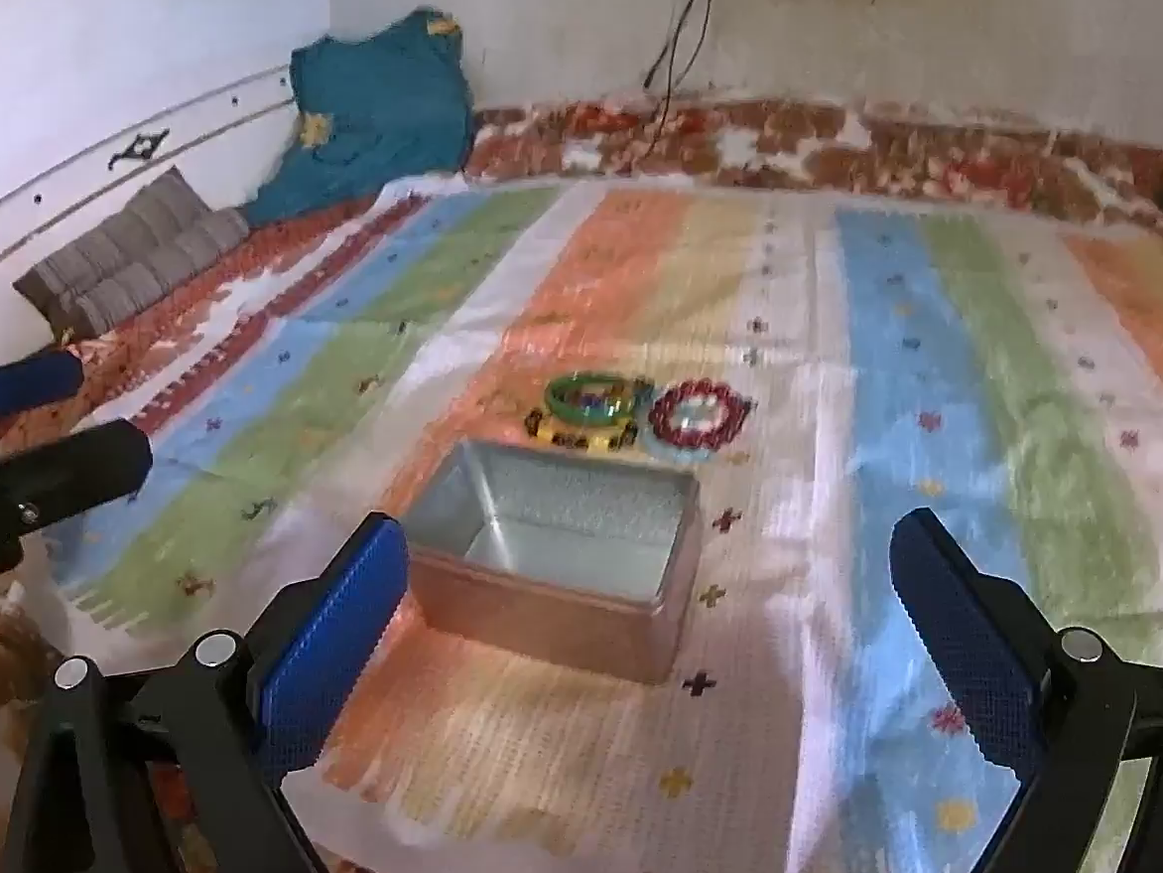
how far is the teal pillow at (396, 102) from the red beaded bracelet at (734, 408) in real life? approx. 971 millimeters
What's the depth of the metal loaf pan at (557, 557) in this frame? approx. 345 millimeters
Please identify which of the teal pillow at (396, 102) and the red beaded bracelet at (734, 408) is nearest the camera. the red beaded bracelet
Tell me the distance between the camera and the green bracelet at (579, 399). approx. 466 millimeters
